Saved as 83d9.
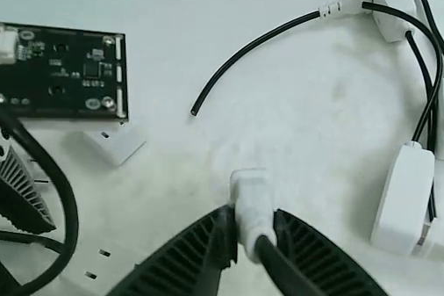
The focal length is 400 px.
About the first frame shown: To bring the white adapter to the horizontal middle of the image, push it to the left.
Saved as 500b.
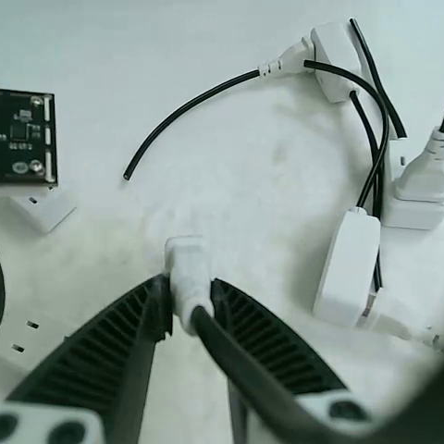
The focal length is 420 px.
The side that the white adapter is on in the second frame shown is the right.
